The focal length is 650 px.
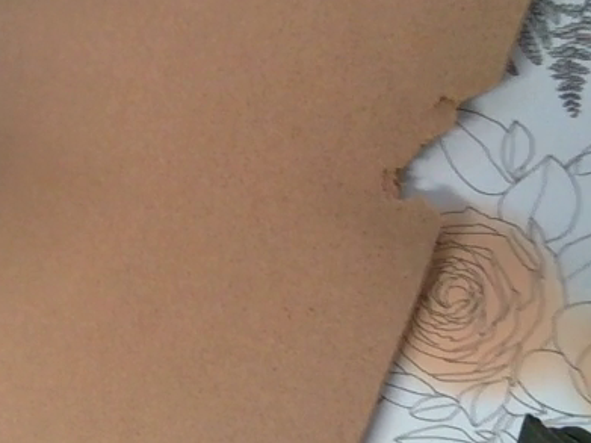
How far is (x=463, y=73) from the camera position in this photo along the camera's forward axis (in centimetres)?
15.8

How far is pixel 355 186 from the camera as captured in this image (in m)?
0.167

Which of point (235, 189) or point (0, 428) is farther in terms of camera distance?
point (0, 428)

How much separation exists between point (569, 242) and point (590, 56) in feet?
0.128

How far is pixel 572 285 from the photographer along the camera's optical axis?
0.140m

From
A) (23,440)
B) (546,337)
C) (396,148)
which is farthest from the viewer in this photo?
(23,440)

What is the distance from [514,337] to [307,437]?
5.5cm

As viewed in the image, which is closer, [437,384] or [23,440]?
[437,384]

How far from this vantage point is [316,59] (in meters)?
0.178

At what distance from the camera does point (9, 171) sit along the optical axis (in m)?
0.240

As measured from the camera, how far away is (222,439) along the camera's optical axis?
0.175 m

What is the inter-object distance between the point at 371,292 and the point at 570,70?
0.064 metres

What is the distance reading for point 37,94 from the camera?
0.238 metres

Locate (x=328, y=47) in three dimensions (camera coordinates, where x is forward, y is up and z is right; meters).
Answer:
(0.177, 0.046, 0.008)

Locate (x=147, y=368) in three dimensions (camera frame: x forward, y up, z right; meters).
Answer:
(0.191, -0.044, -0.045)

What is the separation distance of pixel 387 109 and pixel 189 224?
66 millimetres

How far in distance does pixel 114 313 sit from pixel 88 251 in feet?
0.081

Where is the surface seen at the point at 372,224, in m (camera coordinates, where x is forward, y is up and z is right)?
(0.163, -0.001, 0.018)

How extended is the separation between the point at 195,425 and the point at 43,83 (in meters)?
0.141

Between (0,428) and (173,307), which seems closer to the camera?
(173,307)

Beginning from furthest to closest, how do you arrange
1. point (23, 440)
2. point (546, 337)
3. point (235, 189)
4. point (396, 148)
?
point (23, 440), point (235, 189), point (396, 148), point (546, 337)

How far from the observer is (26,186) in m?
0.233

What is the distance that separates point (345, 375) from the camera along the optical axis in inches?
6.31
